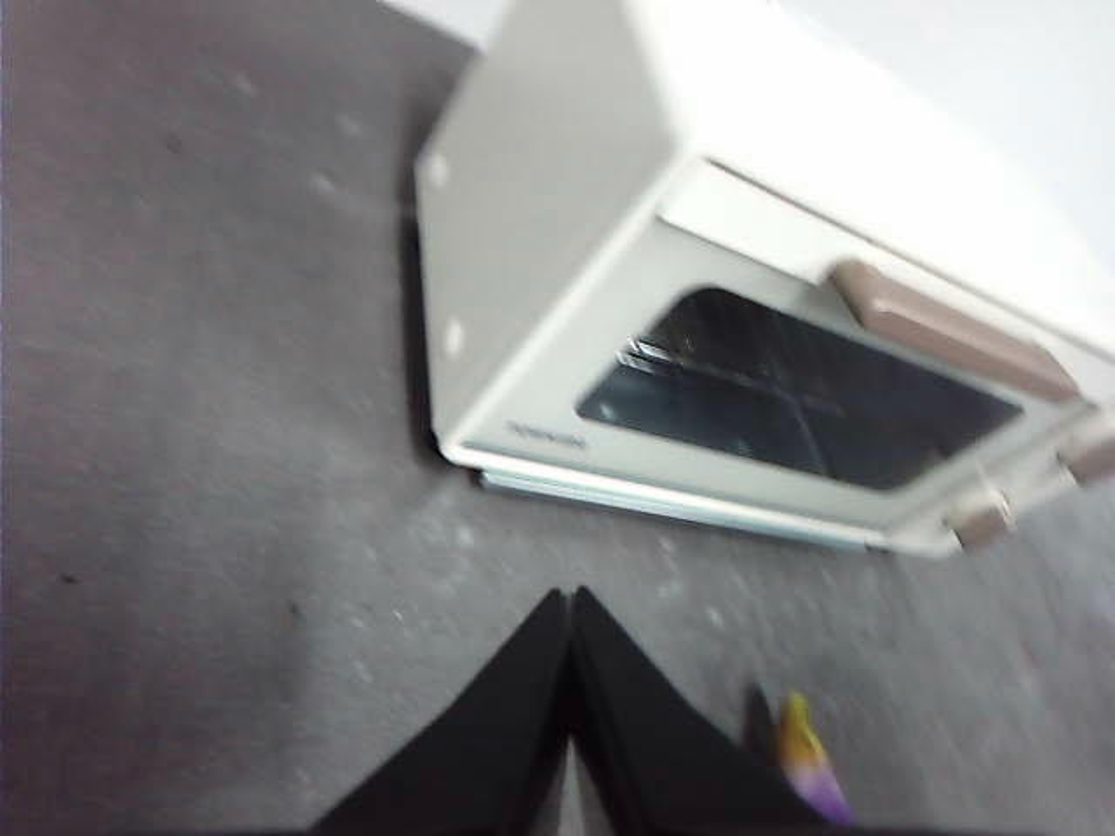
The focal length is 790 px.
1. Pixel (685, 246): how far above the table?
It's 17.1 centimeters up.
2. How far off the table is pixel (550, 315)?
Its height is 12.2 centimeters.
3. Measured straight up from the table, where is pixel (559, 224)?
It's 14.1 centimeters up.
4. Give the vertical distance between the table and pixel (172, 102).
It's 0.0 centimeters up.
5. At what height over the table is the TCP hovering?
The drop is 19.1 centimeters.
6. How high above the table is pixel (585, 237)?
Its height is 15.2 centimeters.
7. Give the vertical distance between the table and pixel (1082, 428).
Its height is 16.4 centimeters.
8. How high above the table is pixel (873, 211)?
It's 21.0 centimeters up.
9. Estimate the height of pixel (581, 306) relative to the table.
Its height is 13.1 centimeters.
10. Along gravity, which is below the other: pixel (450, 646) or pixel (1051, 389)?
It's pixel (450, 646).
